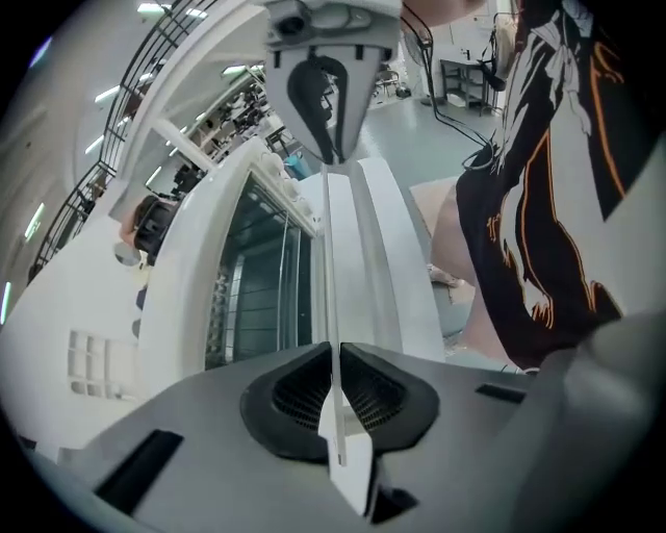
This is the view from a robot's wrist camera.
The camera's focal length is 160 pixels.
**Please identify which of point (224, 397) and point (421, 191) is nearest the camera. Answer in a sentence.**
The nearer one is point (224, 397).

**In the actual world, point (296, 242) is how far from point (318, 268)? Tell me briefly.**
Roughly 66 millimeters.

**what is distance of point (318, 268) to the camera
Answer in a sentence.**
The camera is 301 millimeters from point (318, 268).

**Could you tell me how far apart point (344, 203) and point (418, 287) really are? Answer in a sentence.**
They're about 259 millimeters apart.

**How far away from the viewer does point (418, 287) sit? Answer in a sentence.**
The depth is 218 millimeters.

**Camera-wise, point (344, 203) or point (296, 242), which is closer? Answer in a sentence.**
Point (296, 242) sits closer.

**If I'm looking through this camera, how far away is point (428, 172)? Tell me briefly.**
Depth: 1281 millimeters.

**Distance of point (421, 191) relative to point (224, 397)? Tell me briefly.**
1612 millimeters

